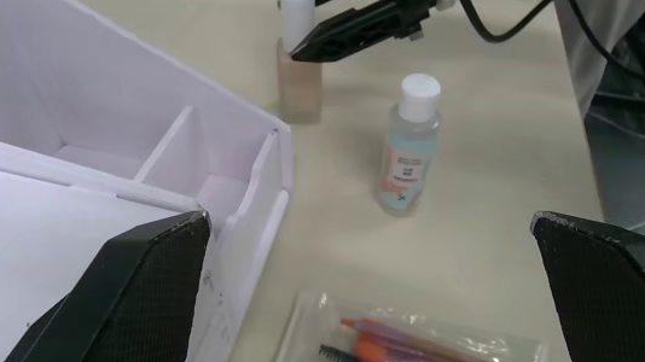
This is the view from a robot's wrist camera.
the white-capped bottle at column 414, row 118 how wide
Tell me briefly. Close to 3.2 cm.
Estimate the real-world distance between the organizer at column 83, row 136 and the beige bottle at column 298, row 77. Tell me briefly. About 15.7 cm apart.
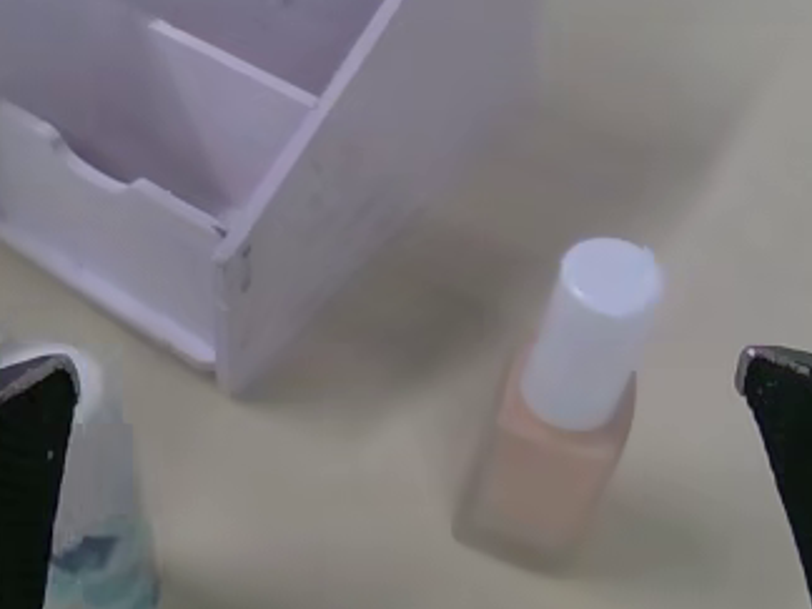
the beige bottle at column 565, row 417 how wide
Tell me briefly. Close to 3.2 cm.
